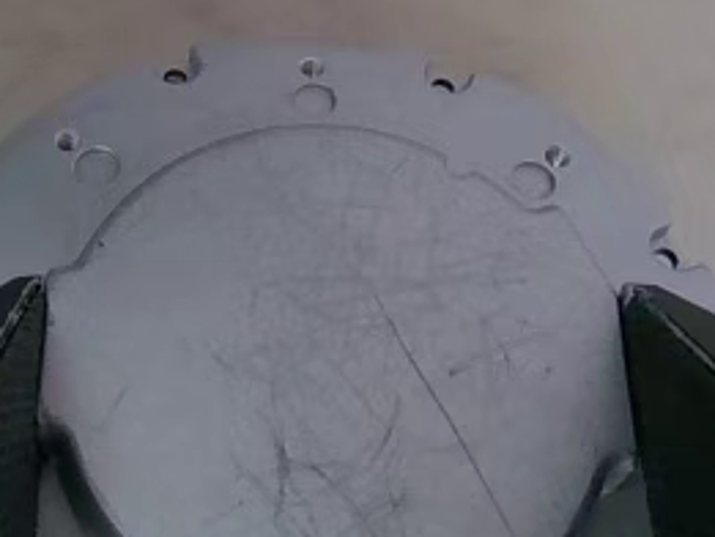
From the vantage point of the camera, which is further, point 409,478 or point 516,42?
point 516,42

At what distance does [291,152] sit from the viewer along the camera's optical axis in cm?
11.4

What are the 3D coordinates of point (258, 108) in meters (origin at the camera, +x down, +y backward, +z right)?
(-0.018, -0.117, -0.011)

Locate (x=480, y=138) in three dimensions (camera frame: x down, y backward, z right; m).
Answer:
(-0.014, -0.120, 0.013)

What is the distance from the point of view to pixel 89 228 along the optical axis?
4.24 inches

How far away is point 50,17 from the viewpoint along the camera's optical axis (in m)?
0.165

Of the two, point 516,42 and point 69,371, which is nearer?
point 69,371

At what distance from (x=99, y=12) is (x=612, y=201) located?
0.090 m

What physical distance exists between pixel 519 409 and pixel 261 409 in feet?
0.078

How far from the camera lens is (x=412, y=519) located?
0.318ft

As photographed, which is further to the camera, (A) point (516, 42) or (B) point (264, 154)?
(A) point (516, 42)

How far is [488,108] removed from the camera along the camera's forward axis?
123 mm

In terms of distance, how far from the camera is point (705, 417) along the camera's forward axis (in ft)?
0.300

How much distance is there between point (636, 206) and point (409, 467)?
0.041m

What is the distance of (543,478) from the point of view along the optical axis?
101 millimetres

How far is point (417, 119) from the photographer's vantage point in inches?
4.70

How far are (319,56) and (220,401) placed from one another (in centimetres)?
4.3

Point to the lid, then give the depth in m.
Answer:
[324,406], 0.100 m
